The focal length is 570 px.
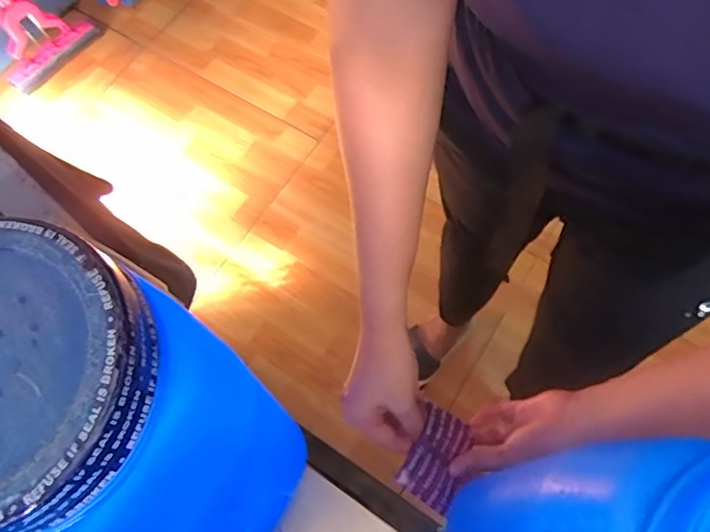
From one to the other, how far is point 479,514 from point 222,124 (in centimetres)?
124.7

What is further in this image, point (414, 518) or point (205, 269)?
point (205, 269)

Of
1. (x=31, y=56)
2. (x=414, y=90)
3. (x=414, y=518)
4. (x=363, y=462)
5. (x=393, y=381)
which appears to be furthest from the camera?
(x=31, y=56)

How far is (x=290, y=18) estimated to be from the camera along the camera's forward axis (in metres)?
1.676

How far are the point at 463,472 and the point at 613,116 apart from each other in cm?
30.5

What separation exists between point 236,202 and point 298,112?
0.298m

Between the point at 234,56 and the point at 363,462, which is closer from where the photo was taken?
the point at 363,462

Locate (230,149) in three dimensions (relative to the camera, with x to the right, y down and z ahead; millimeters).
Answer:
(-313, -292, 1403)

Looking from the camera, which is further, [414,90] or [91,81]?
[91,81]

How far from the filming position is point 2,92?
146.6 cm

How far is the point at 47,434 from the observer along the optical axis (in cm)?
19.4

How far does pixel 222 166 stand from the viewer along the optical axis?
1.381 m

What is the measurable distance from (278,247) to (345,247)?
0.523ft

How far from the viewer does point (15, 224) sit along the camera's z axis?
0.223 meters

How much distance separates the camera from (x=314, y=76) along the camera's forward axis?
148.5 cm

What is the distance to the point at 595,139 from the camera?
38.4 cm

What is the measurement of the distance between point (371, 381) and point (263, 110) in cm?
112.6

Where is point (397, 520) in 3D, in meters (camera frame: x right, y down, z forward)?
(0.075, 0.458, 1.052)

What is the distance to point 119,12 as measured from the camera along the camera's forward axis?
170.0 cm

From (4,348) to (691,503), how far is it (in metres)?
0.253

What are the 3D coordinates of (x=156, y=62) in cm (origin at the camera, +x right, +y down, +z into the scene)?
(-55.1, -56.4, 153.5)

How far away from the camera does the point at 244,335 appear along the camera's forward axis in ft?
4.173

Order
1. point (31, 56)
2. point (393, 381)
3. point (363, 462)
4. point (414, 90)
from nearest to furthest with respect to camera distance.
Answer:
point (414, 90), point (393, 381), point (363, 462), point (31, 56)
